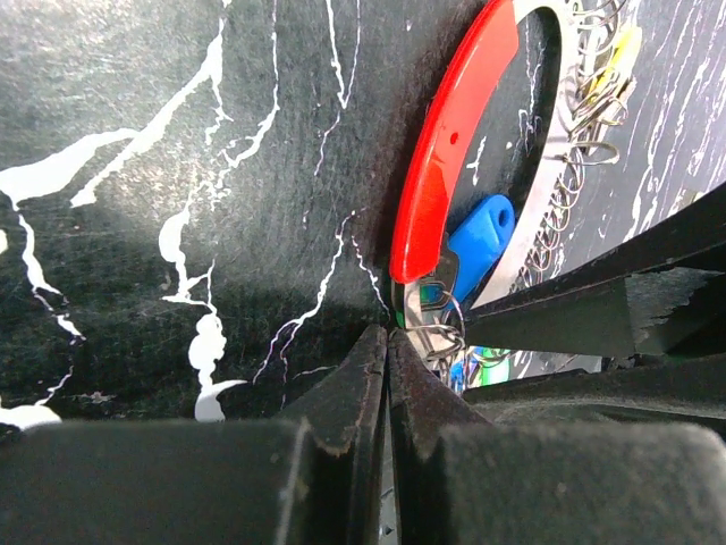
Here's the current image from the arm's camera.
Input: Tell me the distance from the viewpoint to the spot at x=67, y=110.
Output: 7.5 cm
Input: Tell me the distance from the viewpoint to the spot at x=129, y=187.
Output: 8.5 cm
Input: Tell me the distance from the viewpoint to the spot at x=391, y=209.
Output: 13.6 cm
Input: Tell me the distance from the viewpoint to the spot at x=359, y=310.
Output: 14.1 cm
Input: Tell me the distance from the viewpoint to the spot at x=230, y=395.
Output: 11.8 cm
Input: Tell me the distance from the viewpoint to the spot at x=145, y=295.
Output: 9.4 cm
